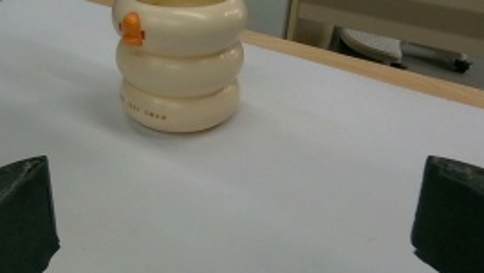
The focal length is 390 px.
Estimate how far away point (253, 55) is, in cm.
45.4
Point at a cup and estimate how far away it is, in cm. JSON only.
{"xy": [177, 17], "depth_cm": 25.9}
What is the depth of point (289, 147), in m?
0.31
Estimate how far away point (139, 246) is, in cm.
22.5
